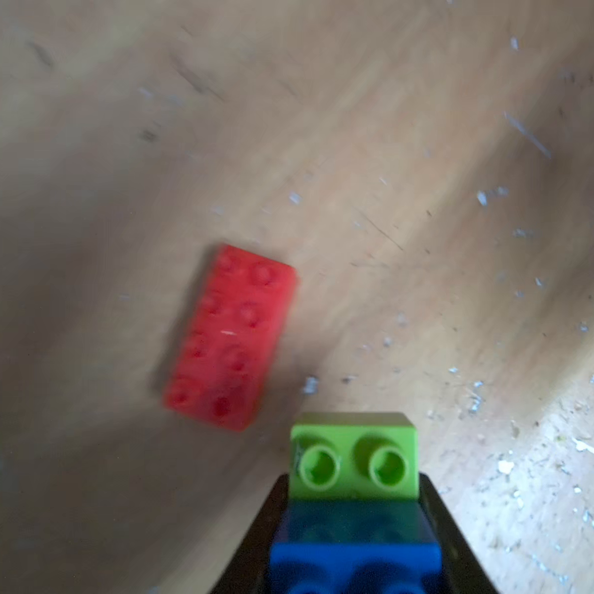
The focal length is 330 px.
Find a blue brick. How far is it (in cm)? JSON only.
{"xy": [346, 547], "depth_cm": 6.2}
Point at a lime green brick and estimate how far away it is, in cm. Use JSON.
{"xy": [353, 450], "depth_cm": 8.0}
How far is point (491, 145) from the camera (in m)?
0.167
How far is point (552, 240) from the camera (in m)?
0.161
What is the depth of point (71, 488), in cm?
13.3
